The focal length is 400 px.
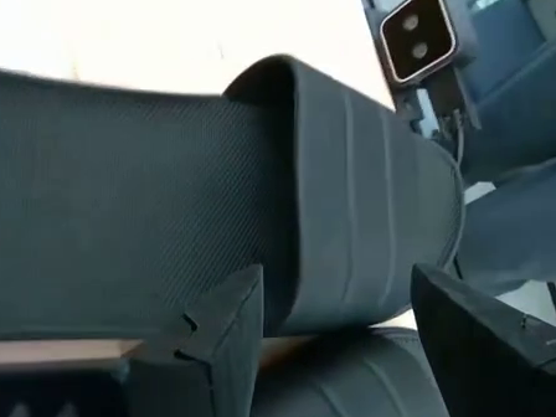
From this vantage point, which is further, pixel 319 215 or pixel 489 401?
pixel 319 215

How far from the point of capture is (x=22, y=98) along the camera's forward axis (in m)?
0.140

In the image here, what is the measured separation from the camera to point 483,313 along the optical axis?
7.2 cm

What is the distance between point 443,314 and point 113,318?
111mm

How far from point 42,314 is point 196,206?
2.53 inches

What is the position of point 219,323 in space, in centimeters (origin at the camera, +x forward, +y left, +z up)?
(7.2, 1.0, -2.0)

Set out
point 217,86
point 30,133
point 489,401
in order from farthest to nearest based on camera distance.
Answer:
1. point 217,86
2. point 30,133
3. point 489,401

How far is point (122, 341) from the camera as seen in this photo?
0.486 feet

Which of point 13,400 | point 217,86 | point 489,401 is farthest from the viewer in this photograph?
point 217,86

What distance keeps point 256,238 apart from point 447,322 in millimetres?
99

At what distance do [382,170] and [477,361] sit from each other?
125mm

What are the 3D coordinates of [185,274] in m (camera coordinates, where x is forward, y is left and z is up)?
(0.158, 0.036, -0.026)

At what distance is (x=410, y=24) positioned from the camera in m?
0.262

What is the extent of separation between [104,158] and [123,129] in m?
0.014

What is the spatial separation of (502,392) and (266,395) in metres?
0.085

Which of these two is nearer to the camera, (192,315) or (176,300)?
(192,315)

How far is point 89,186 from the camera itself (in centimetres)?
14.8

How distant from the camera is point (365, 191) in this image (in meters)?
0.175

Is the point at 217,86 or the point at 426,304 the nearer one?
the point at 426,304

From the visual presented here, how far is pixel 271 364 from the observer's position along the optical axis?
0.518ft

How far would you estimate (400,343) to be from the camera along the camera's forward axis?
0.171 m

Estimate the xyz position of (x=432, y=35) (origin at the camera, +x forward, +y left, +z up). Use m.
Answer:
(0.250, -0.099, 0.111)

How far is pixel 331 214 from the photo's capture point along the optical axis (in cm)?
15.9
